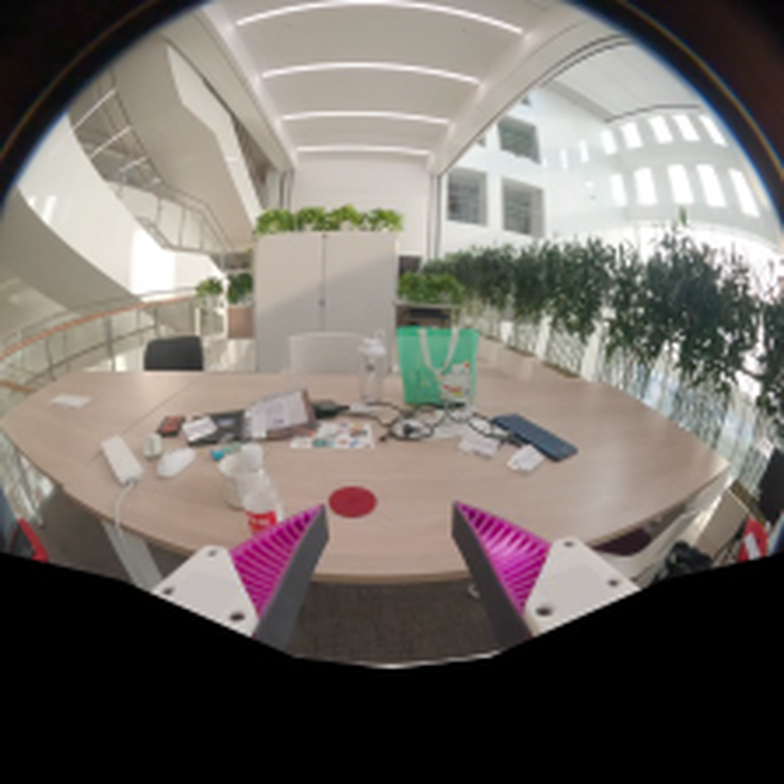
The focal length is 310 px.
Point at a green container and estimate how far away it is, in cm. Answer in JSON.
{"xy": [435, 365], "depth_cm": 95.4}
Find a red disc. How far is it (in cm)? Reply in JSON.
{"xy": [348, 502], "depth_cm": 52.4}
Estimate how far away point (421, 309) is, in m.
3.159
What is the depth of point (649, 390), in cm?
172.6
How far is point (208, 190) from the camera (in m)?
3.860
